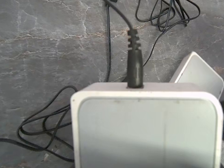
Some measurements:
What's the camera depth reading for the white switch near x=145, y=145? Roughly is fine. Use a full sentence.
From where the picture was taken, the white switch near x=145, y=145 is about 0.07 m away.
How far is the black plug near x=135, y=66 from where the picture was taken? Roughly is fine. Use a full sentence.
The estimated depth of the black plug near x=135, y=66 from the camera is 0.08 m.
What's the range from the camera to the surface at x=178, y=119? Roughly is fine. Use a full sentence.
The picture puts the surface at x=178, y=119 at a depth of 0.07 m.
Would you say the surface at x=69, y=135 is behind the surface at x=125, y=163, depth-wise, from the camera's view?
yep
Quick check: how far is the surface at x=178, y=119 from the white switch near x=145, y=145? Roughly is fine. Use a full sentence.
Measured point to point, the surface at x=178, y=119 and the white switch near x=145, y=145 are 0.02 m apart.
From the camera's point of view, is the surface at x=197, y=93 or the surface at x=62, y=20 farther away? Use a full sentence.
From the camera's viewpoint, the farther of the surface at x=62, y=20 and the surface at x=197, y=93 is the surface at x=62, y=20.
Determine whether the surface at x=219, y=162 is located at a distance greater than 0.031 m from the camera.
yep
